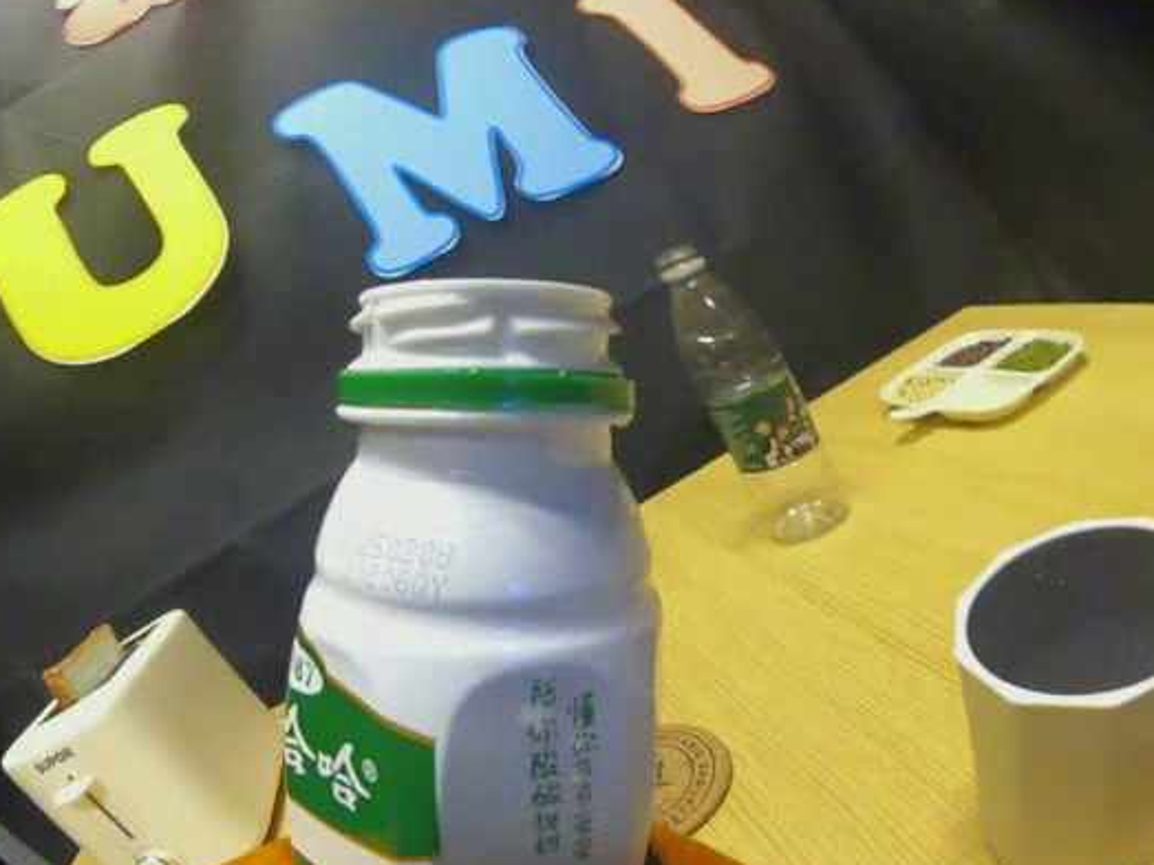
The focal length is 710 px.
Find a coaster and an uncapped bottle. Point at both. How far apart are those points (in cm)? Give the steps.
Coaster: at (693, 777), depth ≈ 28.6 cm
Uncapped bottle: at (473, 698), depth ≈ 7.9 cm
Gap across the image ≈ 13.8 cm
Depth gap = 28.6 - 7.9 = 20.7 cm
Straight-line distance = √(gap across the image² + depth gap²) = √(13.8² + 20.7²) = 24.9 cm
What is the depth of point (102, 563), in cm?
68.6
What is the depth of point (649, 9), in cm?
68.6
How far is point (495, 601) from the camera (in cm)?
8.0
